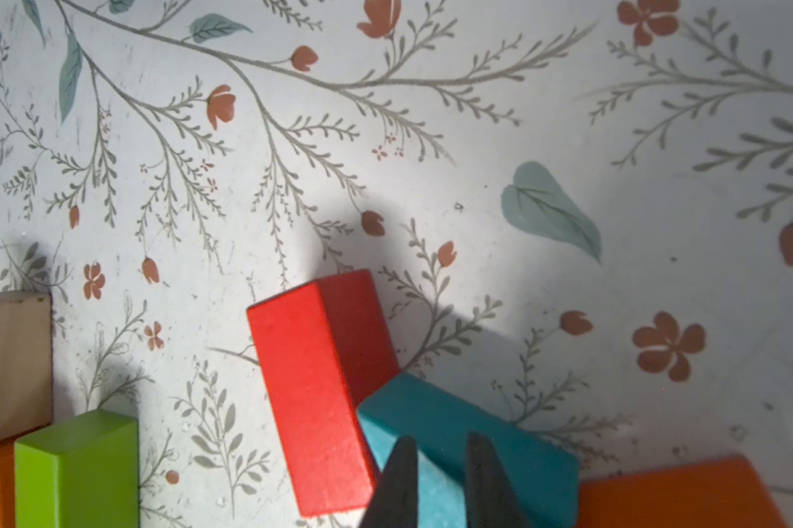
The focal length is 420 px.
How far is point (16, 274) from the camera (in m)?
0.214
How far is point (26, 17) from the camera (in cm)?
20.8
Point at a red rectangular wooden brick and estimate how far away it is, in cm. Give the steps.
Location: (321, 333)
Edges: (273, 411), (388, 380)
Span in pixels = sqrt((388 - 273)^2 + (411 - 380)^2) = 119 px
Actual span ≈ 3.3 cm
Distance from the camera = focal length * actual span / span in pixels = 420 * 3.3 / 119 = 11.6 cm
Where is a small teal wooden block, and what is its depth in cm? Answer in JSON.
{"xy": [411, 408], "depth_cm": 11.6}
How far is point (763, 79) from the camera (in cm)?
9.9
